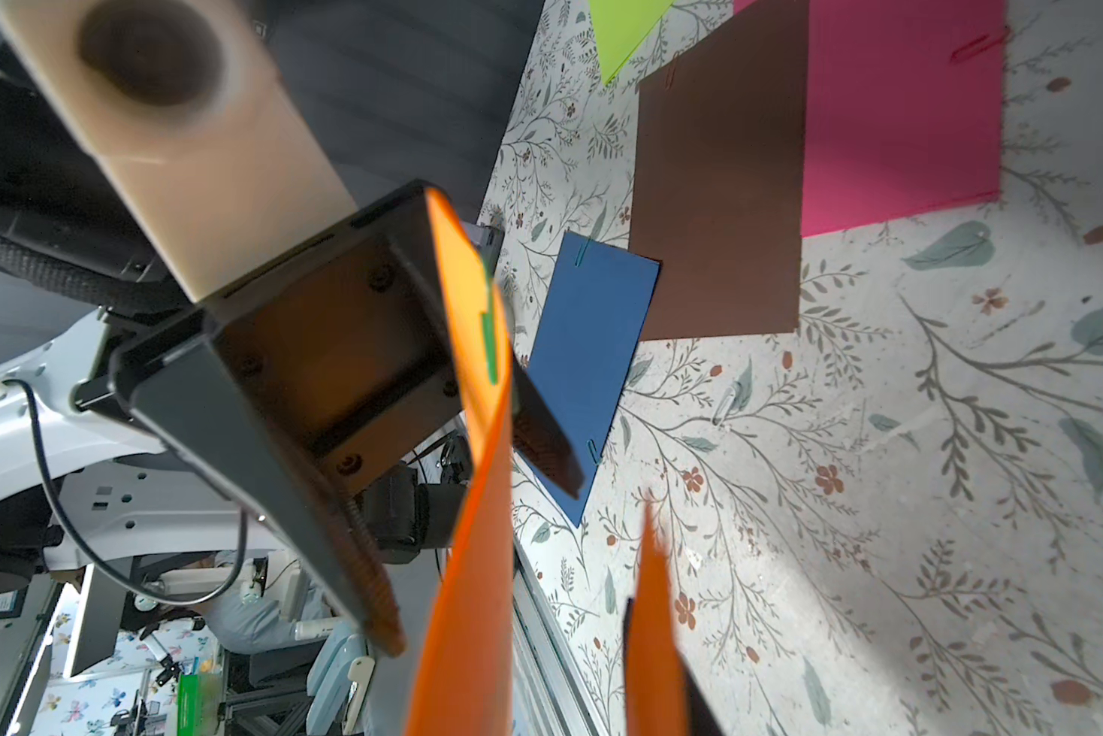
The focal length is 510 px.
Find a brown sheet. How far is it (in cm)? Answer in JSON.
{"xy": [723, 101], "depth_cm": 34.8}
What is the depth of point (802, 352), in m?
0.275
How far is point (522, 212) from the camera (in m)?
0.586
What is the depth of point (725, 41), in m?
0.355
